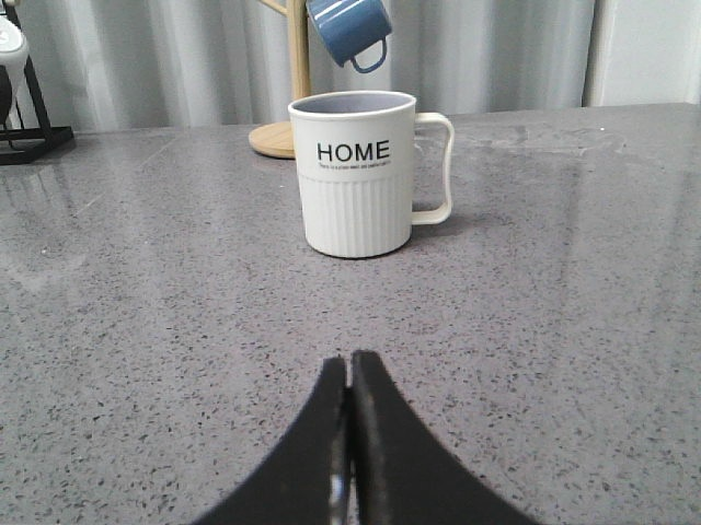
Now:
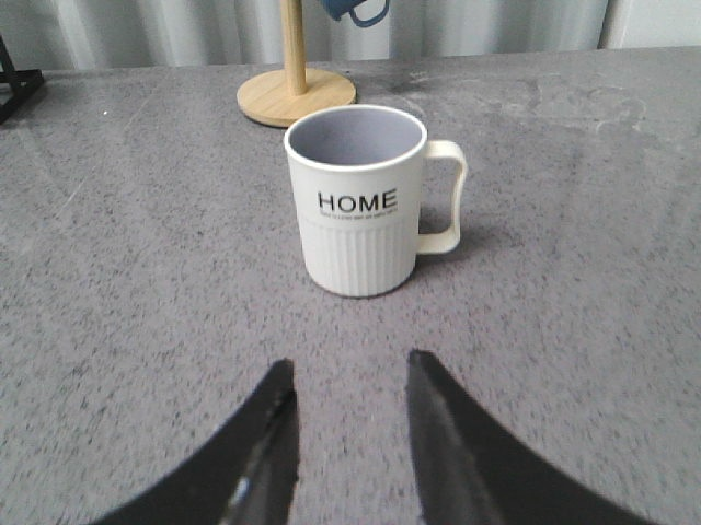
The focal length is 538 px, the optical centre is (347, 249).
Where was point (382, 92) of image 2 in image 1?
hidden
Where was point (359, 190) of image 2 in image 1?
[355, 138]
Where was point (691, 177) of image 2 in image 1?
[672, 179]
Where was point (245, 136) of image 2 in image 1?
[255, 164]
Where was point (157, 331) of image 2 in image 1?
[161, 284]
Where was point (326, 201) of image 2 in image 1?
[325, 152]
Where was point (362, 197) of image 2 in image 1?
[357, 145]
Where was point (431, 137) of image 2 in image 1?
[426, 161]
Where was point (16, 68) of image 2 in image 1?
[52, 125]
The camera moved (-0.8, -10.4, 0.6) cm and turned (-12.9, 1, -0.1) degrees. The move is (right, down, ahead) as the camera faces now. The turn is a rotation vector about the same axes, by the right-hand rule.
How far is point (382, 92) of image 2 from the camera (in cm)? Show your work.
In image 1: hidden, so can't triangulate
Depth by eye ≈ 59.9 cm
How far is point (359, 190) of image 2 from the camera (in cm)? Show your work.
In image 1: (355, 138)
Lens distortion: small
Without the rotation = (355, 138) rotated by (12.9, -1, 0.1) degrees = (346, 3)
Disparity in y = 3 - 190 = -187 px
Pixels from centre = 3 - 249 = -246 px
Depth = (focal length * move down - pixels from centre * move ahead) / disparity = (538 * (-10.4) - (-246) * 0.6) / (-187) = (-5595.2 - (-147.6)) / (-187) = -5447.6 / (-187) = 29.1 cm
